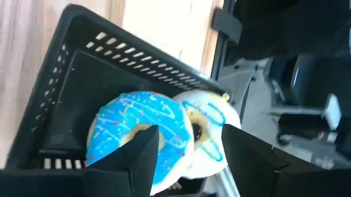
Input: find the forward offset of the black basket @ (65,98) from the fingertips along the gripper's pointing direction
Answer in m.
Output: 0.037 metres
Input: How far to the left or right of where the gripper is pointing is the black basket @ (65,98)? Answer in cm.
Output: Left: 9.9 centimetres
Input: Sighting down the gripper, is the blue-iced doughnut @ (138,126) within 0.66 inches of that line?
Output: No
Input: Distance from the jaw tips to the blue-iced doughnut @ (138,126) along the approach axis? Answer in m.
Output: 0.026 metres
